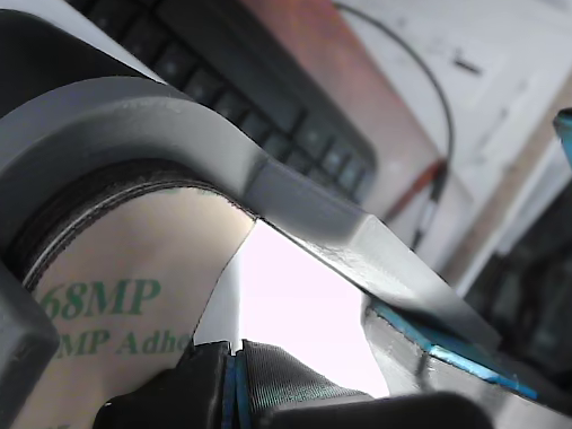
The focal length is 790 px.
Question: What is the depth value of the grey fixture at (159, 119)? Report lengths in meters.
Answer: I'd say 0.108 m.

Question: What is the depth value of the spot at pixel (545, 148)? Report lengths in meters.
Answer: I'd say 1.952 m.

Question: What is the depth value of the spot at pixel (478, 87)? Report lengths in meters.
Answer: I'd say 1.986 m.

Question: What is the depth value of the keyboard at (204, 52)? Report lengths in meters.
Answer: I'd say 0.574 m.

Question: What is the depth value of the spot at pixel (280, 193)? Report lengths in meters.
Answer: I'd say 0.124 m.

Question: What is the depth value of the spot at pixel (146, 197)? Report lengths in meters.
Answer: I'd say 0.102 m.

